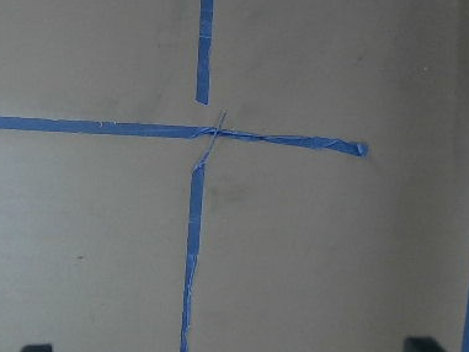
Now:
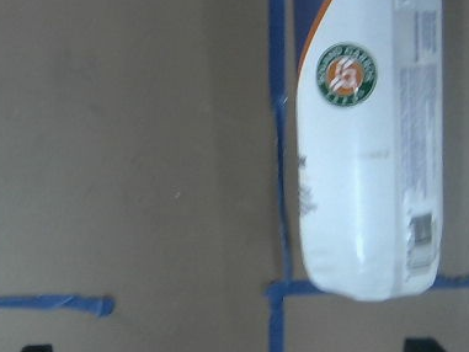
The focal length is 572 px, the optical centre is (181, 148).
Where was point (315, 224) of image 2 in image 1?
out of view
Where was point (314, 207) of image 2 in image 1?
out of view
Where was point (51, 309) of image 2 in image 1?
[318, 149]
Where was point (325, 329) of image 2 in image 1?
out of view
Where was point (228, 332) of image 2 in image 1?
[450, 181]
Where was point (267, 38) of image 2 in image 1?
out of view
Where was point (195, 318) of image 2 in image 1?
[426, 166]
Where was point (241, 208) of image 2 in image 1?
out of view
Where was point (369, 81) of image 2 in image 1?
out of view
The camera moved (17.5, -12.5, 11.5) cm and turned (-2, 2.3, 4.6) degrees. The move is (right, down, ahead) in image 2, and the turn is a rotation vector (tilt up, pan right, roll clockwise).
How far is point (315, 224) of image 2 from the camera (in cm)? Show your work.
In image 1: out of view, so can't triangulate
Depth ~ 30.6 cm
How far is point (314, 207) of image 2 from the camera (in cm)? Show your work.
In image 1: out of view, so can't triangulate
Depth ~ 30.5 cm
